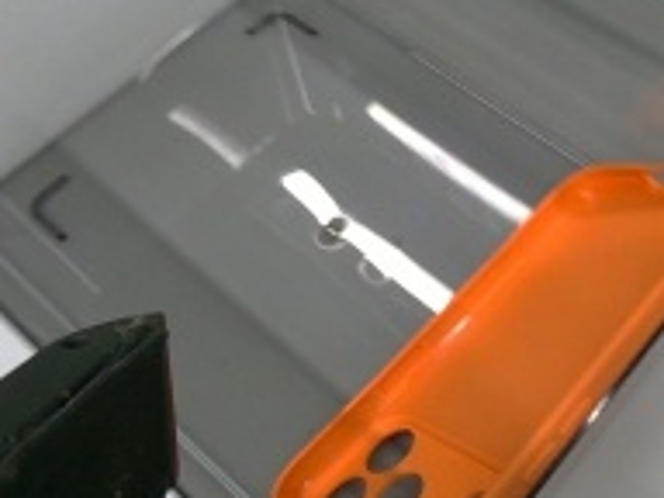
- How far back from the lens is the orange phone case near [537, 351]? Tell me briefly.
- About 21.9 centimeters from the camera.
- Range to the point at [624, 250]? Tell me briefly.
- About 22.4 centimeters.
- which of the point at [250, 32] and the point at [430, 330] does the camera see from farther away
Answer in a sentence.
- The point at [250, 32] is further away.
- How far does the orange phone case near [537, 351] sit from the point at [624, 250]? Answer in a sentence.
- It's about 4.3 centimeters.
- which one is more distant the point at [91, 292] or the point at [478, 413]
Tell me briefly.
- The point at [91, 292], I'd say.
